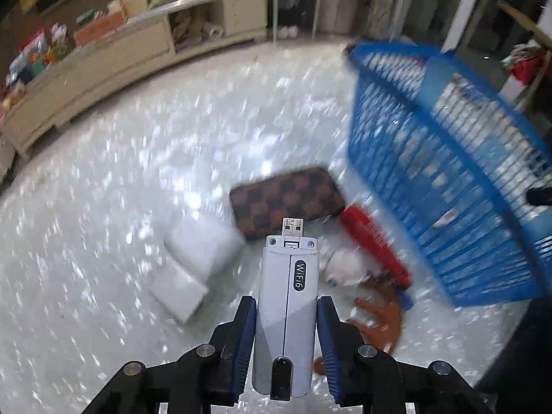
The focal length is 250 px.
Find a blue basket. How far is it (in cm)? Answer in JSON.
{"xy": [447, 154], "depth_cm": 13.8}
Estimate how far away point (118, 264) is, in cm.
21.4
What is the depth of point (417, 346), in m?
0.20
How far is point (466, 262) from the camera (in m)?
0.17
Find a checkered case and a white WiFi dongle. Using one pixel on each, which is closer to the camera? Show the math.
Checkered case: at (309, 195), depth ≈ 23.4 cm
White WiFi dongle: at (285, 334), depth ≈ 10.8 cm
Comparison: 10.8 < 23.4
Closer to the camera: white WiFi dongle
